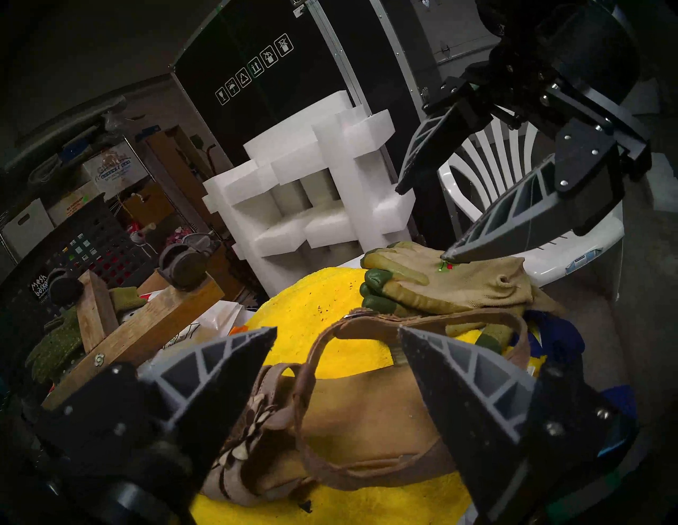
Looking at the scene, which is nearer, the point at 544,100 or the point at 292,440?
the point at 544,100

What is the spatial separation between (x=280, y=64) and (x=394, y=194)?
0.72 meters

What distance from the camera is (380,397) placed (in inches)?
5.87

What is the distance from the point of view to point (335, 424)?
0.15 metres

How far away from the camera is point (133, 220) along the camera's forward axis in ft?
5.80

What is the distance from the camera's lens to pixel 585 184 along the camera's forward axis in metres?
0.08

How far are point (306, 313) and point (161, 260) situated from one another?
173 millimetres

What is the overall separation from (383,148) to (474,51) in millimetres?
2273

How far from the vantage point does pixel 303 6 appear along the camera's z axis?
2.570ft

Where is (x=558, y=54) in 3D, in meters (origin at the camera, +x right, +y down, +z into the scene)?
(0.107, -0.099, 0.090)

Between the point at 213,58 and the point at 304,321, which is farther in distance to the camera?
the point at 213,58

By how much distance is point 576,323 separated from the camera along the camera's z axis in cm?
90.0

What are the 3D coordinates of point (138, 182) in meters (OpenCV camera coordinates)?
(-1.563, -0.607, 1.827)

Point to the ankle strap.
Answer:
[421,322]

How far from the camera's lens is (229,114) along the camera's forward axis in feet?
3.96

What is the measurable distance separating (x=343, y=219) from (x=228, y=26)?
97.8cm

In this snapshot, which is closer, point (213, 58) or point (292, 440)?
point (292, 440)

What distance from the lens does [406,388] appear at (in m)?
0.15
